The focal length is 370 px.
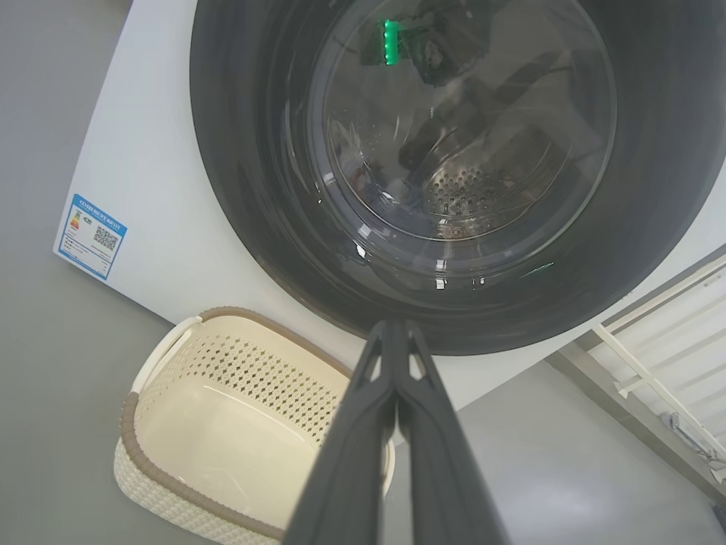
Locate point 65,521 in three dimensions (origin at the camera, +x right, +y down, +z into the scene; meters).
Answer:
(-0.284, 0.238, 0.372)

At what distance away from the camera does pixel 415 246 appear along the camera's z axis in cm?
42.1

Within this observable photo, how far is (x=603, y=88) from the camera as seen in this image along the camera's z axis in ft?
0.965

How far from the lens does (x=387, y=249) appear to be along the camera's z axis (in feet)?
1.370

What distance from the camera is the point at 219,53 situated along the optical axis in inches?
12.11

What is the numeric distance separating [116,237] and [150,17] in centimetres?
26.0

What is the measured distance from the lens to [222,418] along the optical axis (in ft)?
1.723

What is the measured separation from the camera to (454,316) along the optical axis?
419 mm

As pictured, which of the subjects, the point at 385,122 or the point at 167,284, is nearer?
the point at 385,122

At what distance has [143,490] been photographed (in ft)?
1.083

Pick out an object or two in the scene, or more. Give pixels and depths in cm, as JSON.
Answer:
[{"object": "door", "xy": [248, 188], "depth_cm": 37.5}]

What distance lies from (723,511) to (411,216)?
2289mm

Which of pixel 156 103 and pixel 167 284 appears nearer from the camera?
pixel 156 103

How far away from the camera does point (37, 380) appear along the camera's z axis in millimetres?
434

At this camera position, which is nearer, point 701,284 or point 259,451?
point 259,451

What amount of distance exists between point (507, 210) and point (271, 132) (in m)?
0.252

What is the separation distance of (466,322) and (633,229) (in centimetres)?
19.6

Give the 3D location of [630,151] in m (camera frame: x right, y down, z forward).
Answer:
(0.241, -0.110, 0.299)
